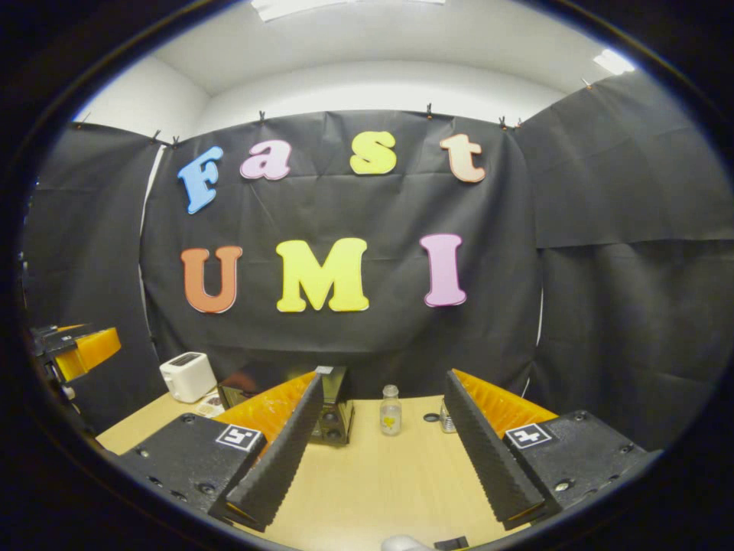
### Distance from camera to pixel (494,423): does it exceed 20 centimetres?
no

### If you measured straight from pixel (378,398) to pixel (351,394) with a ruler, what would you get?
17.5 centimetres

### Checking: how far is pixel (369,96) from pixel (300,198)?
83.8 centimetres

### what depth is pixel (369,96) at
102.0 centimetres

### How far does the camera sit from pixel (378,398)?
80.4 centimetres

### How far off is pixel (351,394) from whoever took this picture?
68.6 centimetres

### Find the distance between pixel (401,301) and the camera.
86.6 centimetres

